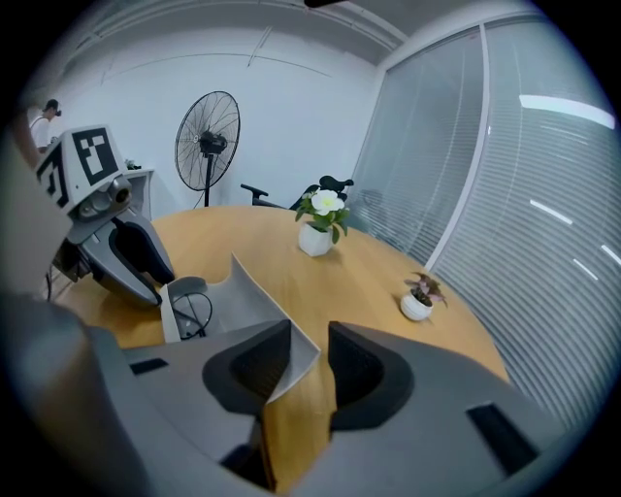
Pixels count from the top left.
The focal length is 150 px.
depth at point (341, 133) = 123 cm.
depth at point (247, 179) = 136 cm.
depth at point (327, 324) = 19 cm.
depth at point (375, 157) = 104 cm.
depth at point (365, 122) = 117 cm.
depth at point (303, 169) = 137 cm.
